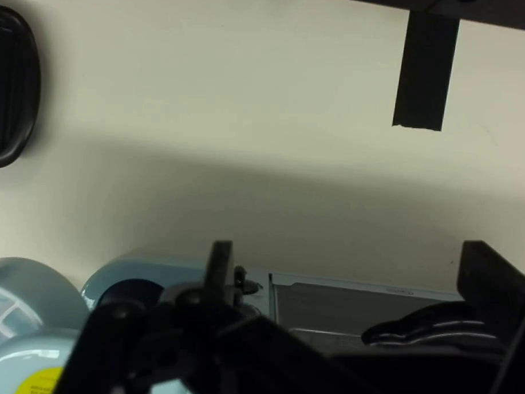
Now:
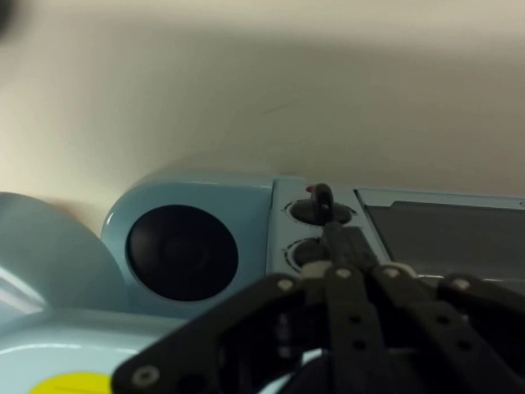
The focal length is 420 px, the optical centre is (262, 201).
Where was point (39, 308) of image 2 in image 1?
[37, 328]
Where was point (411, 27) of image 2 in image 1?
[311, 163]
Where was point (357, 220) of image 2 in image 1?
[261, 292]
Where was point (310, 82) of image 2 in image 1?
[243, 195]
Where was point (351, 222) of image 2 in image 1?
[257, 293]
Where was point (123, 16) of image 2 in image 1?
[115, 145]
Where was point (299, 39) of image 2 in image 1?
[236, 166]
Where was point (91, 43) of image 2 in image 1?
[90, 160]
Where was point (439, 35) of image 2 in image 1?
[330, 169]
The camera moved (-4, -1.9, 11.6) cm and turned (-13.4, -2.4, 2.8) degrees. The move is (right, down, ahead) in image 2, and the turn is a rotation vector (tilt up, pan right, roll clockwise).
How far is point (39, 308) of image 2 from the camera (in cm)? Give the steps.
Match in image 1: (37, 328)
Lens distortion: small
With the camera's turn undone = (37, 328) rotated by (13.4, 2.4, -2.8) degrees = (72, 234)
Shift in y = 234 - 308 = -74 px
Pixels from centre = 234 - 201 = 33 px
Depth = (focal length * move down - pixels from centre * move ahead) / shift = (420 * (-1.9) - 33 * 11.6) / (-74) = (-798 - 382.8) / (-74) = -1180.8 / (-74) = 16.0 cm
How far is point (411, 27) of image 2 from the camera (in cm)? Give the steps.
Match in image 1: (311, 163)
Lens distortion: small
With the camera's turn undone = (311, 163) rotated by (13.4, 2.4, -2.8) degrees = (327, 56)
Shift in x = 327 - 411 = -84 px
Pixels from centre = 327 - 262 = 65 px
Depth = (focal length * move right - pixels from centre * move ahead) / shift = (420 * (-4) - 65 * 11.6) / (-84) = (-1680 - 754) / (-84) = -2434 / (-84) = 29.0 cm
